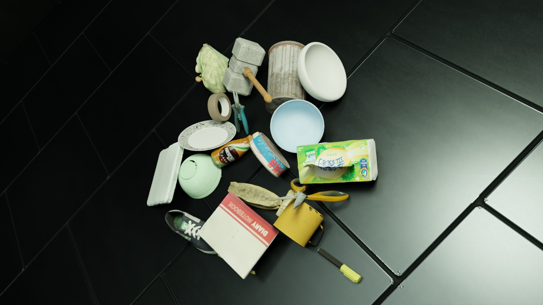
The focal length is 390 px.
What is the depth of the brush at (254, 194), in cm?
112.4
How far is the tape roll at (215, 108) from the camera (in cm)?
129.7
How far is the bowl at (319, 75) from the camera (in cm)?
112.1
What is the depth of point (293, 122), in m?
1.075
